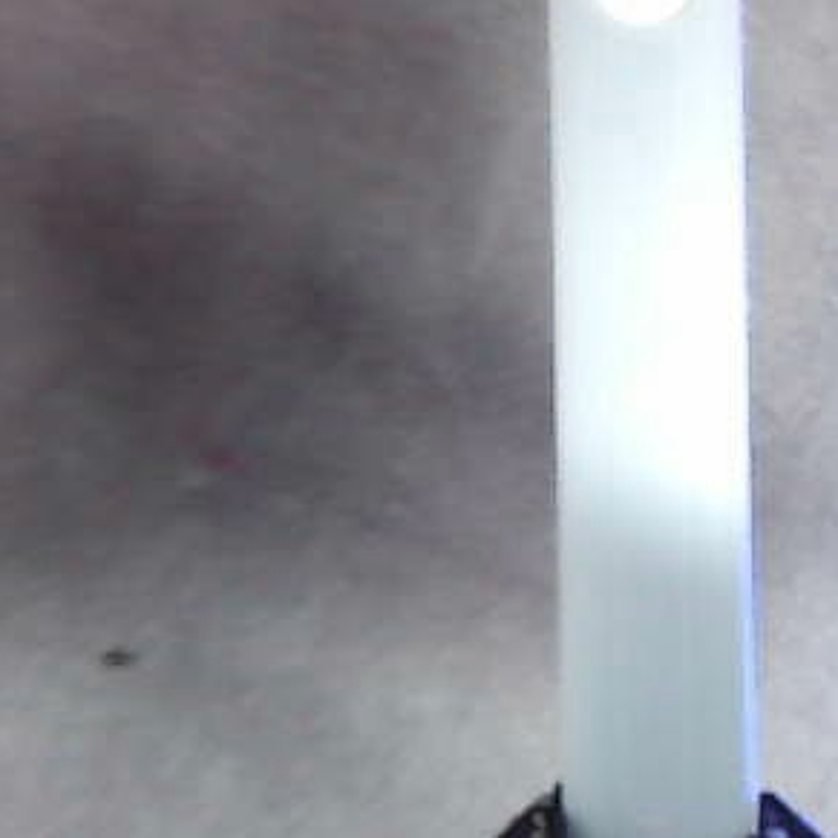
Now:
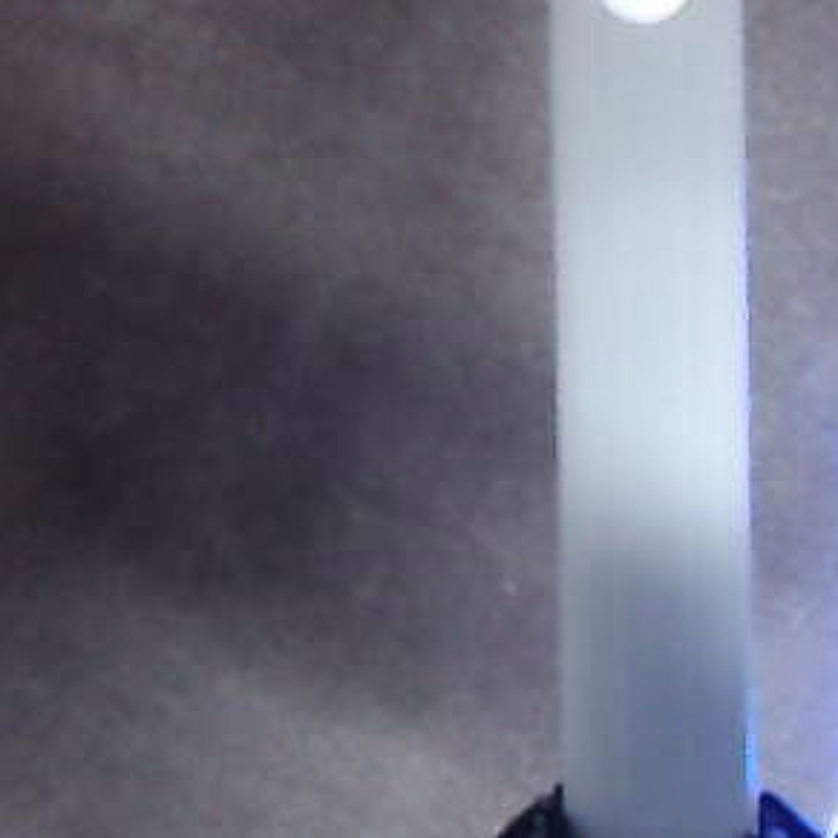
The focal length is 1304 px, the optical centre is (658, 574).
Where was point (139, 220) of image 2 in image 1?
[357, 83]
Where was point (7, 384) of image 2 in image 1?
[253, 237]
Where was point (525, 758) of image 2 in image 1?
hidden
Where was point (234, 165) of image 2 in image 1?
[436, 26]
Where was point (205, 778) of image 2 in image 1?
[432, 580]
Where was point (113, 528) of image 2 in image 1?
[346, 359]
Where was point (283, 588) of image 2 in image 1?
[492, 407]
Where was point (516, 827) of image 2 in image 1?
on the gripper
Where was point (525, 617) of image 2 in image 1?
hidden
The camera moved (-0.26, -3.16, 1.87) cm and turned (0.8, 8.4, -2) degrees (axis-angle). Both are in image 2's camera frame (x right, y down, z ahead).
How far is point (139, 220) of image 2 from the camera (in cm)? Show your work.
In image 1: (357, 83)
Lens distortion: small
With the camera's turn undone = (357, 83) rotated by (-0.8, -8.4, 2) degrees = (167, 68)
Disparity in y = 68 − 220 = -152 px
Pixels from centre = 68 − 574 = -506 px
Depth = (focal length × move down − pixels from centre × move ahead) / disparity = (1304 × (-3.16) − (-506) × 1.87) / (-152) = (-4120.64 − (-946.22)) / (-152) = -3174.42 / (-152) = 20.9 cm
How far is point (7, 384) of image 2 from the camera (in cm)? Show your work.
In image 1: (253, 237)
Lens distortion: small
With the camera's turn undone = (253, 237) rotated by (-0.8, -8.4, 2) degrees = (46, 219)
Disparity in y = 219 − 384 = -165 px
Pixels from centre = 219 − 574 = -355 px
Depth = (focal length × move down − pixels from centre × move ahead) / disparity = (1304 × (-3.16) − (-355) × 1.87) / (-165) = (-4120.64 − (-663.85)) / (-165) = -3456.79 / (-165) = 21.0 cm
